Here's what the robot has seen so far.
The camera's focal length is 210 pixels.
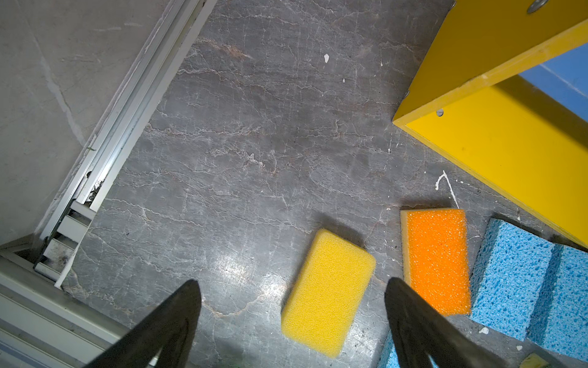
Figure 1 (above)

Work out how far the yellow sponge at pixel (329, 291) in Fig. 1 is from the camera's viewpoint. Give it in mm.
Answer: 235
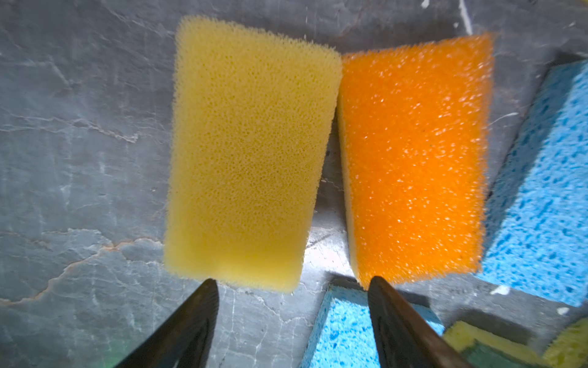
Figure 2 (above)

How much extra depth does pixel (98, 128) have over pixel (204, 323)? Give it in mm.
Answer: 29
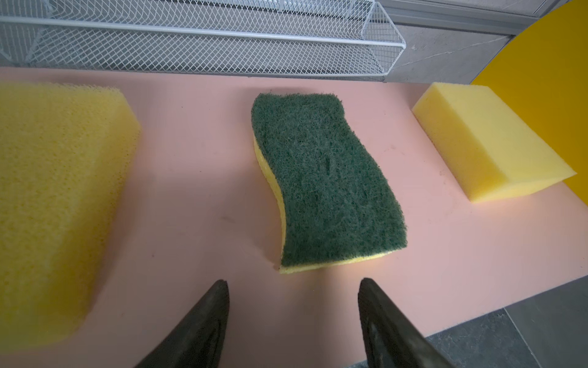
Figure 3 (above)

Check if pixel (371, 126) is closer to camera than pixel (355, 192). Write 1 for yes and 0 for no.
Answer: 0
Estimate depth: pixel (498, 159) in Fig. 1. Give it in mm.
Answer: 258
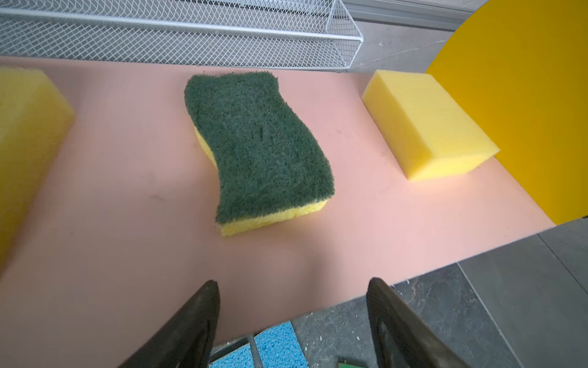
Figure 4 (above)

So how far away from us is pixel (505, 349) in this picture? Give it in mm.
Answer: 516
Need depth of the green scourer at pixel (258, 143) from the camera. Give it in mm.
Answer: 125
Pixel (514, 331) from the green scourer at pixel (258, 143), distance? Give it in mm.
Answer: 810
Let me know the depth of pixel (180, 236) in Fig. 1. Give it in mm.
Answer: 246
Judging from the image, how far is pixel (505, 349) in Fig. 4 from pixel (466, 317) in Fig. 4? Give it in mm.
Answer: 98
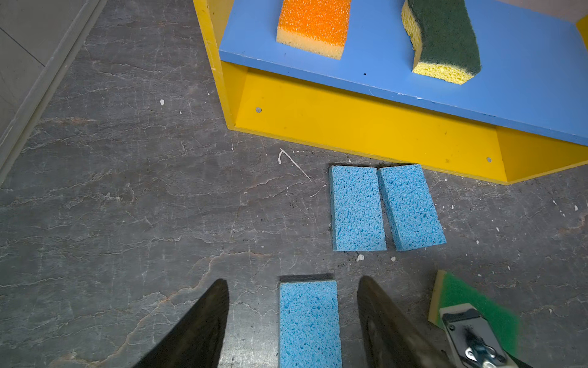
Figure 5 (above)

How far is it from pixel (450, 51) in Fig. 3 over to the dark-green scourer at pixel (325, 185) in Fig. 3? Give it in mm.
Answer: 548
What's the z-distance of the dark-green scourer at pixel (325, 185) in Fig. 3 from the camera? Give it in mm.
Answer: 115
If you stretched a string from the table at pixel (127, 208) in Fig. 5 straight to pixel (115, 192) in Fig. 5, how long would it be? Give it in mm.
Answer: 26
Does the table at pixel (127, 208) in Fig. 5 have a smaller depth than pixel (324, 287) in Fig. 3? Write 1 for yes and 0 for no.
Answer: 0
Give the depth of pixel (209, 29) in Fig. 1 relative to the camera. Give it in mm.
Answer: 246
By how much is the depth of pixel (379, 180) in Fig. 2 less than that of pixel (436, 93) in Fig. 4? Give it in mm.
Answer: 85
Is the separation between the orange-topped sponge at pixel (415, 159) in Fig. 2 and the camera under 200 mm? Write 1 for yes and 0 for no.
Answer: 1
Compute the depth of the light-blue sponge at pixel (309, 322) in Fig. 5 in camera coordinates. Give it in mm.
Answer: 262
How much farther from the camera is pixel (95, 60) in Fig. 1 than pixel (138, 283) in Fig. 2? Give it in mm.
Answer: 106
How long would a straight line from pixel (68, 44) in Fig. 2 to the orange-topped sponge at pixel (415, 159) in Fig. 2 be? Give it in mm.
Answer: 186
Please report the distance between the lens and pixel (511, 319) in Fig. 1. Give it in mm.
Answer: 257
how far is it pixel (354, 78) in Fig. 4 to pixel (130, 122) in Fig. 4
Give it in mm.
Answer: 214
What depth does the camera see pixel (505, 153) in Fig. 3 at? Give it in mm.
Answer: 148
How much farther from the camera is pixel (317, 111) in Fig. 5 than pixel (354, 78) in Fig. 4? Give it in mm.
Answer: 118
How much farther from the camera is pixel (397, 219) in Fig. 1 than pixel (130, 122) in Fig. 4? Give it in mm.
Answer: 120
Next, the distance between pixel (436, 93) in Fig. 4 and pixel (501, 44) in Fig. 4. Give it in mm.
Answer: 81
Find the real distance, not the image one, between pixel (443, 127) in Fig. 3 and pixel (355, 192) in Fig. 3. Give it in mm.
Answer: 119
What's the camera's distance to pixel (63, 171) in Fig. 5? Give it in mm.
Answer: 279
